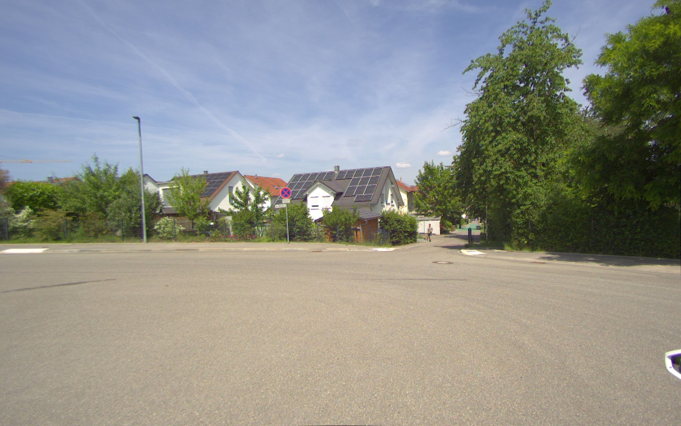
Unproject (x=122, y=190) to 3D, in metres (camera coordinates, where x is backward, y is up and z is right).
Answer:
(-19.06, 1.32, -12.03)

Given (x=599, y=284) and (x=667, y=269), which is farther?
(x=667, y=269)

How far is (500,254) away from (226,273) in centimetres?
1130

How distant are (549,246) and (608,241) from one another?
7.26 ft

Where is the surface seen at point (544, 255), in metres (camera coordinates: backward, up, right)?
(-14.10, -1.54, 8.13)

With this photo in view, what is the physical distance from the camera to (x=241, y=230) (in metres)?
19.3

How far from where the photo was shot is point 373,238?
21.9 m

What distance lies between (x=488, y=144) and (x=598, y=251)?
705cm

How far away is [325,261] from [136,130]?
40.2 ft

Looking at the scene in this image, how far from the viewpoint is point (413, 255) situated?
14590 mm

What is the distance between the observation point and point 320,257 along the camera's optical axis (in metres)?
13.3

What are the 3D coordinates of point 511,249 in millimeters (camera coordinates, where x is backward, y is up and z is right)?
(-16512, -1553, 7954)

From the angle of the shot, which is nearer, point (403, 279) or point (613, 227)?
point (403, 279)

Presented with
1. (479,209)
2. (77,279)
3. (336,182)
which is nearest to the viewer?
(77,279)

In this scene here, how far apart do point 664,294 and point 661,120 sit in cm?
605

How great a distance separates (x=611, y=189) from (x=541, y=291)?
8058mm

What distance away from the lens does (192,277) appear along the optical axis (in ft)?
28.3

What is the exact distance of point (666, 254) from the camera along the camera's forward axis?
12.6 meters

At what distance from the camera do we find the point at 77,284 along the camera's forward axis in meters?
7.60

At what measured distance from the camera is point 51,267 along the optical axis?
32.8ft

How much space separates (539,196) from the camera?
17206 mm

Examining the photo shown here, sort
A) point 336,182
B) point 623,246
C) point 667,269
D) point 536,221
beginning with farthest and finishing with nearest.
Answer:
1. point 336,182
2. point 536,221
3. point 623,246
4. point 667,269

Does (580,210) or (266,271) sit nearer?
(266,271)
